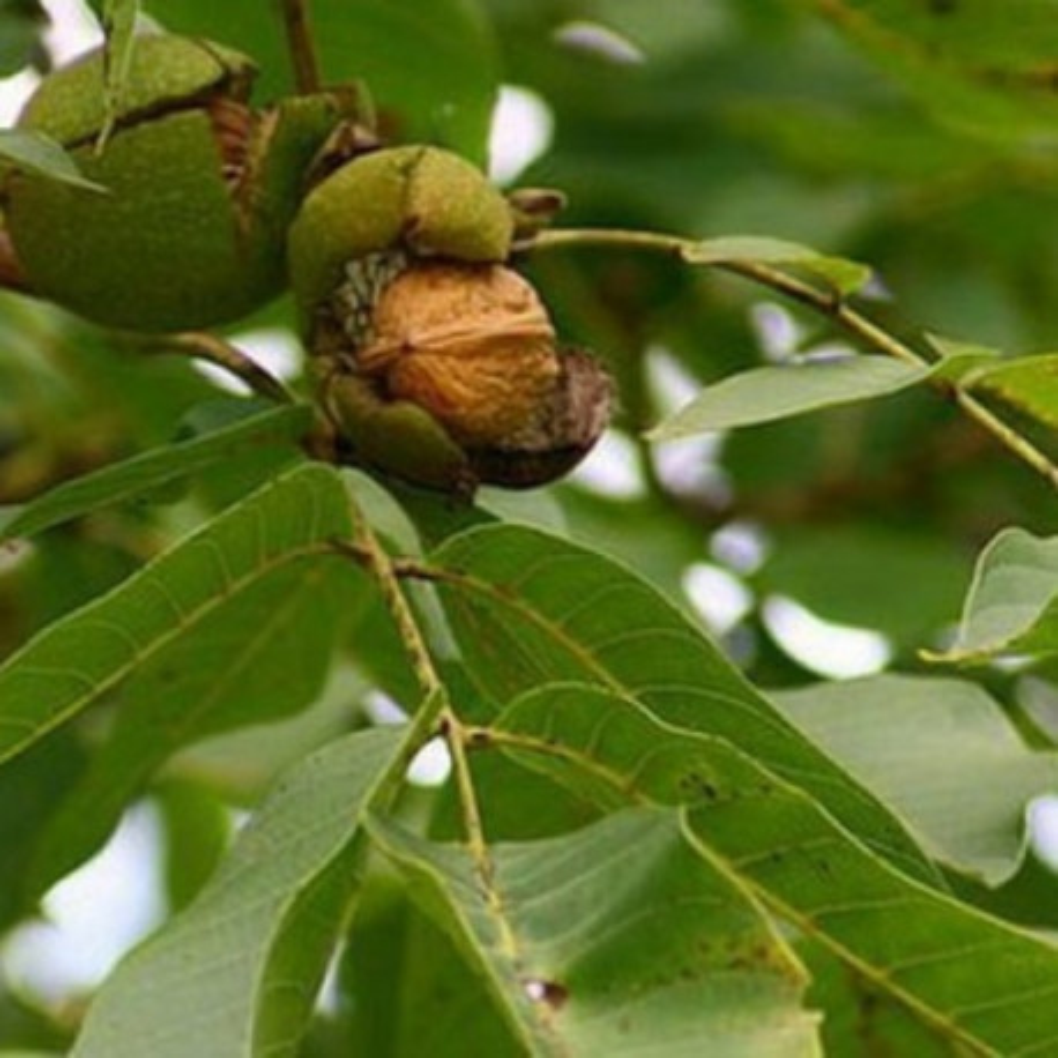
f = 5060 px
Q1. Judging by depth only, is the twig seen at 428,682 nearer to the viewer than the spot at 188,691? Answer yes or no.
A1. Yes

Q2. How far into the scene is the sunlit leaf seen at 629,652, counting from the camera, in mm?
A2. Around 733mm

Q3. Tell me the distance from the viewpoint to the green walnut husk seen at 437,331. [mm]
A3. Around 749mm

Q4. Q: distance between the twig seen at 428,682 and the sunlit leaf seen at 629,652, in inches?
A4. Around 1.6in

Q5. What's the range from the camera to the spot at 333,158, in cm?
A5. Around 77.3cm

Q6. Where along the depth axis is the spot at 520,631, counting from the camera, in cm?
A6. Around 74.8cm

